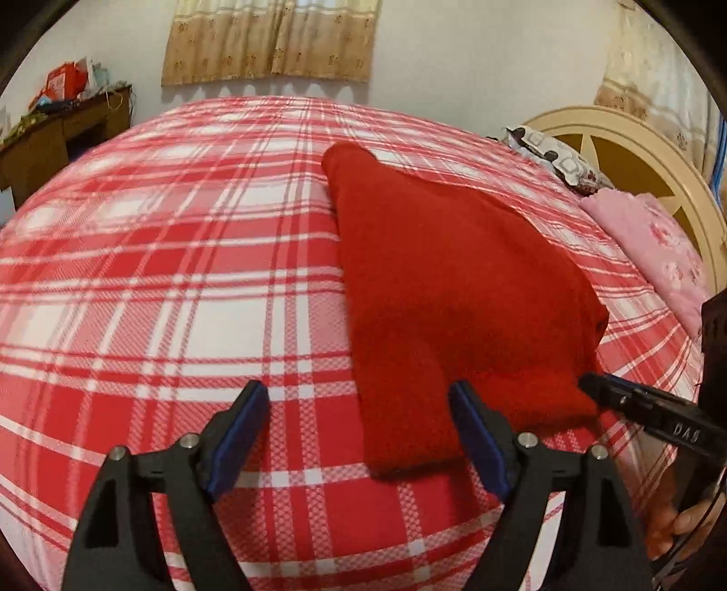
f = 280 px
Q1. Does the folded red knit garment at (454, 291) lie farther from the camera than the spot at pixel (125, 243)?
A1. No.

